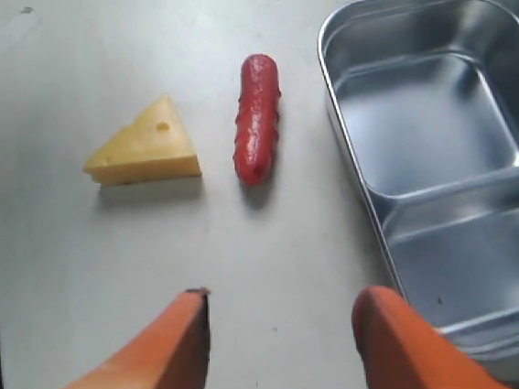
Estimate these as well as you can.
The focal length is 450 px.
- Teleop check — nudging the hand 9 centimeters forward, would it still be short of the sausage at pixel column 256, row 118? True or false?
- True.
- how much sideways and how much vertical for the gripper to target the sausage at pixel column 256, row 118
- 2.0 centimeters to the left, 1.8 centimeters up.
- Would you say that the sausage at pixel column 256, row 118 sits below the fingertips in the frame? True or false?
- False.
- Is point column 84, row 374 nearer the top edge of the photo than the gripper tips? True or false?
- False.
